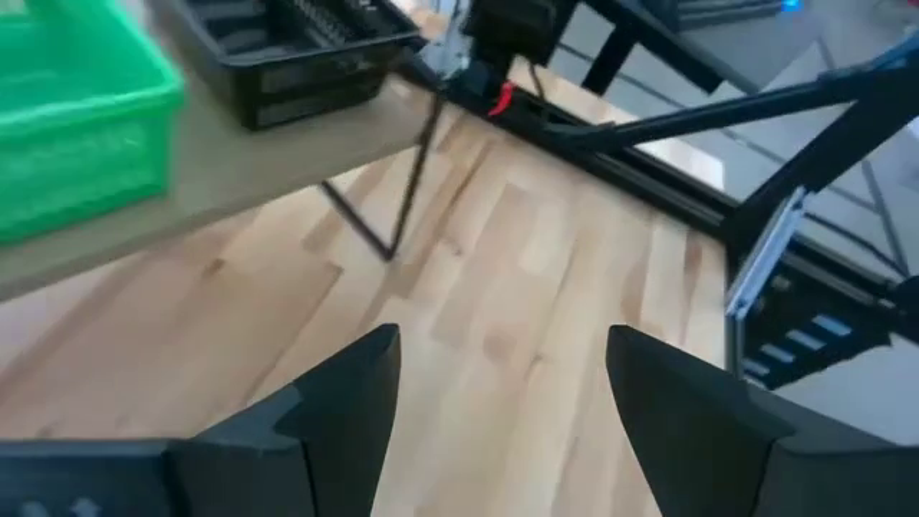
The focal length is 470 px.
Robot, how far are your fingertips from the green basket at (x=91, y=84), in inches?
9.6 inches
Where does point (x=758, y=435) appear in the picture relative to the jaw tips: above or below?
below
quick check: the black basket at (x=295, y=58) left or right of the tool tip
left
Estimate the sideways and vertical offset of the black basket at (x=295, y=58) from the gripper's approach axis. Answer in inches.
left by 3.6 inches, up by 2.8 inches
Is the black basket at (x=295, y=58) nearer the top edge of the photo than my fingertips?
yes
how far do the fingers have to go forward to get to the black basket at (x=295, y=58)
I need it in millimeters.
142 millimeters
